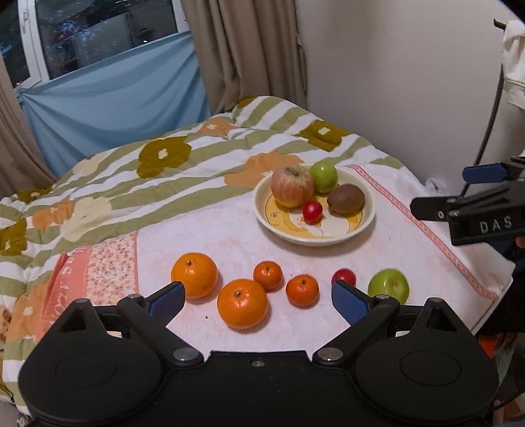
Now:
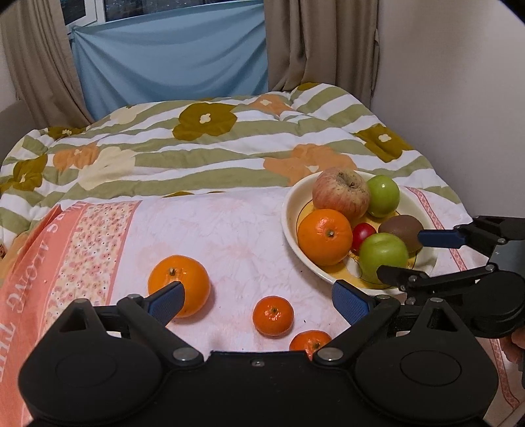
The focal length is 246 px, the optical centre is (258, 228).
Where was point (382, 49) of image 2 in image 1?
[306, 50]
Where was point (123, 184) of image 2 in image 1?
[106, 228]
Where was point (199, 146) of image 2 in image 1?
[165, 179]
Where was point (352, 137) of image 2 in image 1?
[295, 138]
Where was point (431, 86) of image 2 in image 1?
[356, 73]
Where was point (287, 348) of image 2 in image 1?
[284, 295]
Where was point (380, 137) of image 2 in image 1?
[319, 131]
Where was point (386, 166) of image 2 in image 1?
[330, 155]
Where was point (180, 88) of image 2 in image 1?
[131, 131]
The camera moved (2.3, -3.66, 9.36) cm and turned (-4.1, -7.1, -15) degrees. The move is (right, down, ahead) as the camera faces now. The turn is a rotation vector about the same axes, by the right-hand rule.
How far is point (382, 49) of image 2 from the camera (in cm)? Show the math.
Match in image 1: (306, 50)
Lens distortion: too large to triangulate
Depth by eye ~ 94.2 cm
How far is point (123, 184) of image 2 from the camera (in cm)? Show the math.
Match in image 1: (106, 228)
Lens distortion: too large to triangulate
Depth by eye ~ 68.9 cm
